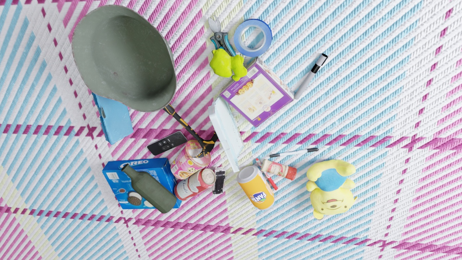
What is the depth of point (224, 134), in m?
0.909
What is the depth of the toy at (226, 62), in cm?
84.5
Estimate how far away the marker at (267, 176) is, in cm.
107.9
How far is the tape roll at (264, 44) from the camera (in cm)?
82.0
